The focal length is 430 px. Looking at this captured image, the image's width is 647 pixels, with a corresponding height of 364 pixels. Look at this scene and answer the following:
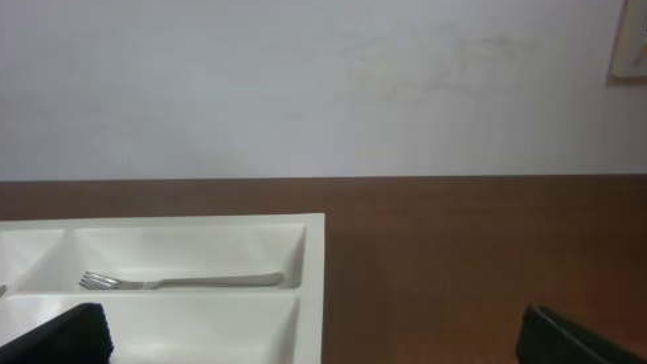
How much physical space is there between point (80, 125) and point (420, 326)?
0.560m

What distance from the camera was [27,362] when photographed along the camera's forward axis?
69 millimetres

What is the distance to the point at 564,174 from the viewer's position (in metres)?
0.617

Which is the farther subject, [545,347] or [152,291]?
[152,291]

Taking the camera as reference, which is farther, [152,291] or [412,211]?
[412,211]

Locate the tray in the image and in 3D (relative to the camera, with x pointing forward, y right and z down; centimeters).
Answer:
(315, 268), at (35.9, -0.7, 7.1)

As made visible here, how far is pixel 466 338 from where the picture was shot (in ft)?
1.157

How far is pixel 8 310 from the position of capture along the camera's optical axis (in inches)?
13.34

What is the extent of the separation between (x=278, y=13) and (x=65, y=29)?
0.981 feet

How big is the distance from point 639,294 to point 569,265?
0.059 meters

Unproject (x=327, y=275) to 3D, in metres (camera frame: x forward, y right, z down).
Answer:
(0.431, 0.004, 0.093)

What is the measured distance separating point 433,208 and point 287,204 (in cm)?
18.7

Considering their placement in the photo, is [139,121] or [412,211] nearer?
[412,211]

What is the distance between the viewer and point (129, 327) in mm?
349

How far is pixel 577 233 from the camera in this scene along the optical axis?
483mm

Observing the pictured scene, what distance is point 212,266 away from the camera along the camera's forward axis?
443mm

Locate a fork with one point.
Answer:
(181,281)

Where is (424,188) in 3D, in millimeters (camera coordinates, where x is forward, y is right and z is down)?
(597, 138, 9)

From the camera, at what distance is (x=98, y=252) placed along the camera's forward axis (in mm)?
440
